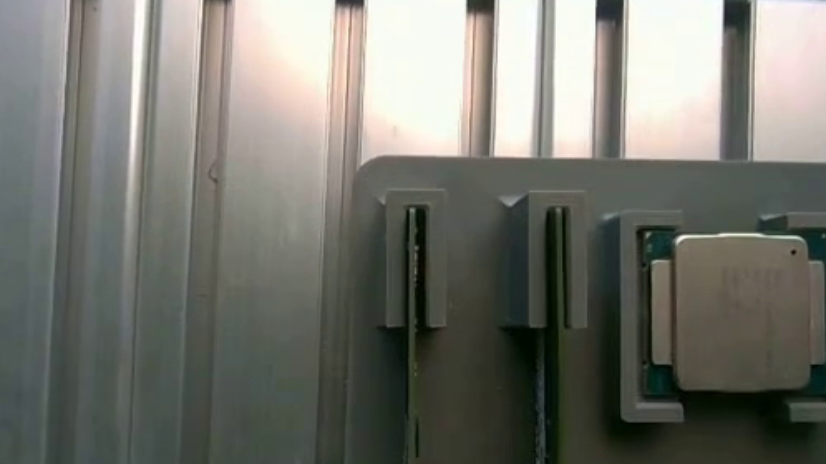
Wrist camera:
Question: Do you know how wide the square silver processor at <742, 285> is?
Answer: 4 centimetres

